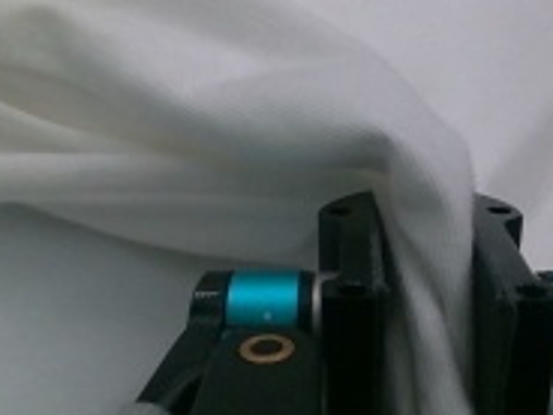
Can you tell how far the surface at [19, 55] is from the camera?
Approximately 12.4cm.
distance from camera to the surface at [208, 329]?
Approximately 8.7cm.
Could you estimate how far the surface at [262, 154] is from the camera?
Approximately 11.2cm.
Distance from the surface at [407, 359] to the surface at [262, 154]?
Approximately 4.3cm.
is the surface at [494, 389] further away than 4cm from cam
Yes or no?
Yes.
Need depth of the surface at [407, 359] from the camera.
Approximately 9.1cm.
